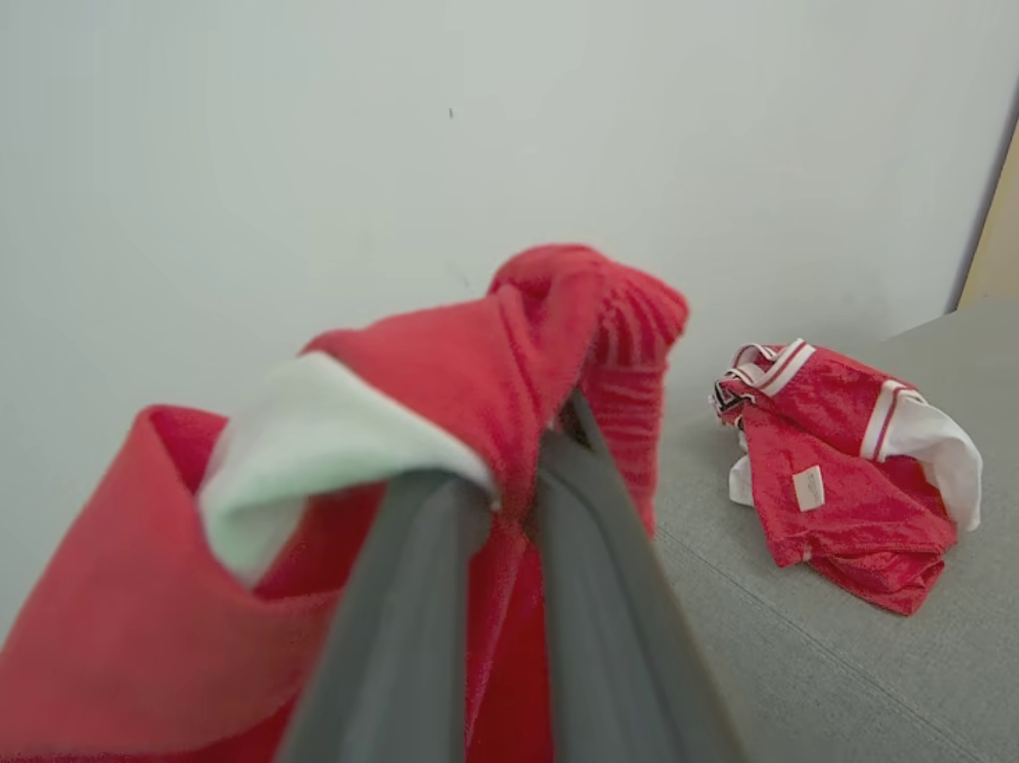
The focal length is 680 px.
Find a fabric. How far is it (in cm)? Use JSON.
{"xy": [865, 462], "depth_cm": 47.8}
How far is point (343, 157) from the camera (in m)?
0.584
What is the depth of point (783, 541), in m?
0.457
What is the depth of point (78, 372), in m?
0.511
